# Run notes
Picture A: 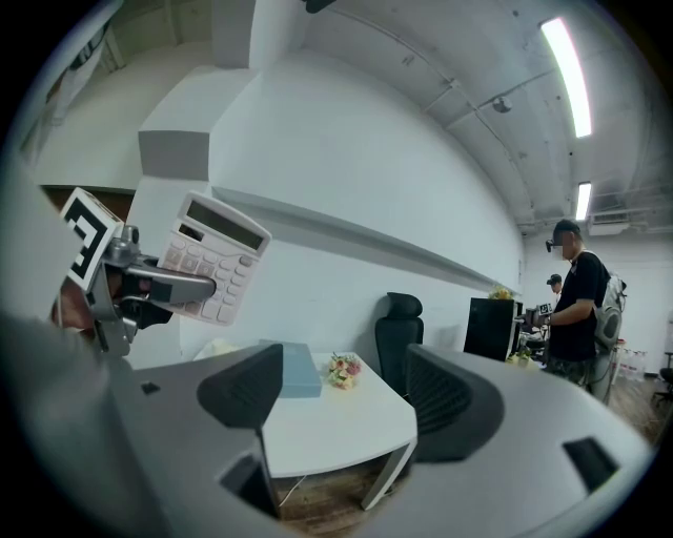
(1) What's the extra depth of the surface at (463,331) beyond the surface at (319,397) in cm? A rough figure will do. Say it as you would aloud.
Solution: One hundred eleven centimetres.
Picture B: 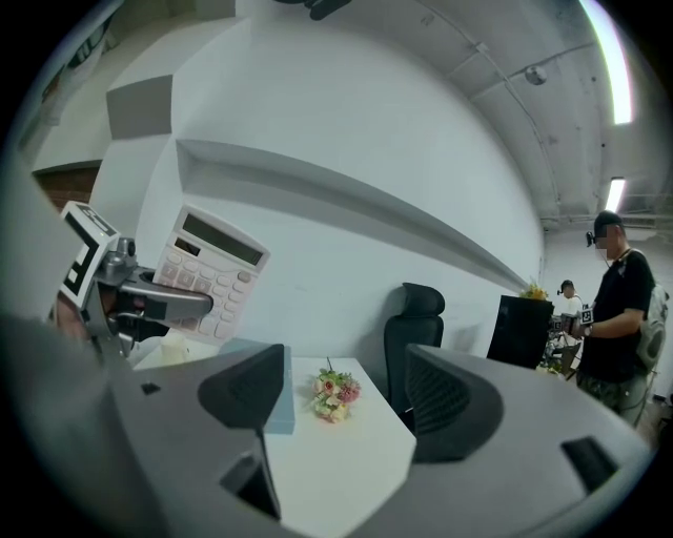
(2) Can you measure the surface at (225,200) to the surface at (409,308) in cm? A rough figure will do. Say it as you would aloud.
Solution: Ninety-one centimetres.
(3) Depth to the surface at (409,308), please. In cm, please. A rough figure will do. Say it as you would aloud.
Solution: Sixty-nine centimetres.
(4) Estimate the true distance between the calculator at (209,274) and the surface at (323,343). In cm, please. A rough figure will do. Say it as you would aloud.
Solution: Sixty-four centimetres.
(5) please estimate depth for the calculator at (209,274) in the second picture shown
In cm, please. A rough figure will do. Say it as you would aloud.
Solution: Fifteen centimetres.
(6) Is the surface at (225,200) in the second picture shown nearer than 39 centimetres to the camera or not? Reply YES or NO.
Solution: NO.
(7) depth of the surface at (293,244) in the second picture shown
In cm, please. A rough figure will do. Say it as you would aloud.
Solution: Sixty-two centimetres.
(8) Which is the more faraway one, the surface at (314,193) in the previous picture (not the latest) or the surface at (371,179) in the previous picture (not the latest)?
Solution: The surface at (371,179) in the previous picture (not the latest).
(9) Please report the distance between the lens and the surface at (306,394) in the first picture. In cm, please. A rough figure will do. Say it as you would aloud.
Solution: Forty-four centimetres.
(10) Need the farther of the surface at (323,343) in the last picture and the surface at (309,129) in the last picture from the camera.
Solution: The surface at (323,343) in the last picture.
